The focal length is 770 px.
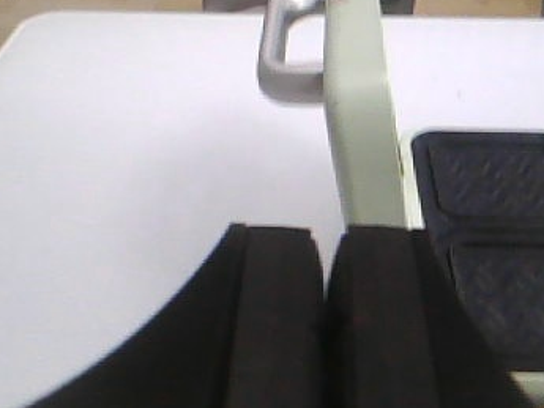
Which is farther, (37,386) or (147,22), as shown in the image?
(147,22)

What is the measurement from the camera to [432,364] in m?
0.084

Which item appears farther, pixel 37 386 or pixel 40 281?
pixel 40 281

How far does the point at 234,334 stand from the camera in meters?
0.090

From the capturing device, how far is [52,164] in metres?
0.724

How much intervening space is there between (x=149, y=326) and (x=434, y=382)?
32 mm

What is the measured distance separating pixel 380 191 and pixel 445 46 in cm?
58.1

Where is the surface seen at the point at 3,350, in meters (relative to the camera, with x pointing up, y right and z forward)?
(-0.097, -0.180, 0.559)

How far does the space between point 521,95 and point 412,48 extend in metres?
0.153

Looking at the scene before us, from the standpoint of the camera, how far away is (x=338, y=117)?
0.352 meters

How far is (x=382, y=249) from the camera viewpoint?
107mm

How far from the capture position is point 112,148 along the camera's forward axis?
74.2cm

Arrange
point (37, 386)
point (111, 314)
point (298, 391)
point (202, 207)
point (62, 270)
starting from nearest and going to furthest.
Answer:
point (298, 391) → point (37, 386) → point (111, 314) → point (62, 270) → point (202, 207)

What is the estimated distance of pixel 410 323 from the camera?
9.1 centimetres

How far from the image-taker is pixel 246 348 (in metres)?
0.088

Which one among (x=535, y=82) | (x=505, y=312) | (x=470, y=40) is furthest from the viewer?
(x=470, y=40)

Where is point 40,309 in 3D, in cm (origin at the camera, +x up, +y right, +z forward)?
(-7.4, -16.6, 58.8)

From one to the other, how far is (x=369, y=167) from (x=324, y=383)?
27.6 cm

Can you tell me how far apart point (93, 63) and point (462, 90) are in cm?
41.2

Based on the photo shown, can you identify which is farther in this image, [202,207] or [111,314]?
[202,207]

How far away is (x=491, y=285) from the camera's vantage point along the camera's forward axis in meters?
0.509

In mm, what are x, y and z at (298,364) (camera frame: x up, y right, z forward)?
(-17, 3, 86)

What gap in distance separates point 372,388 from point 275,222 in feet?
1.882
